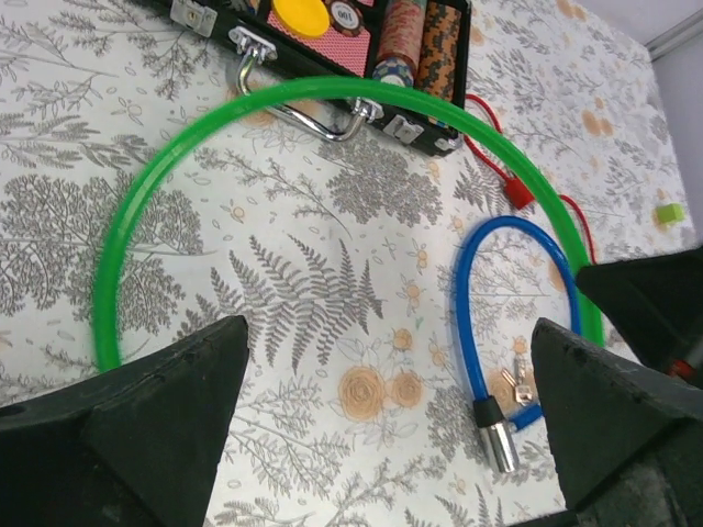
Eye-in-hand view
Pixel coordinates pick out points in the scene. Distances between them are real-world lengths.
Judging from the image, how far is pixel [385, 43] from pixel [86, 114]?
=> About 24.6 centimetres, straight-line.
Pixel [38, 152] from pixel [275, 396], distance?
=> roughly 20.7 centimetres
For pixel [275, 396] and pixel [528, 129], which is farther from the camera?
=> Pixel [528, 129] is the more distant one.
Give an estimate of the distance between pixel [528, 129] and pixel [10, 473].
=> My estimate is 59.1 centimetres.
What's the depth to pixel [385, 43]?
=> About 42.0 centimetres from the camera.
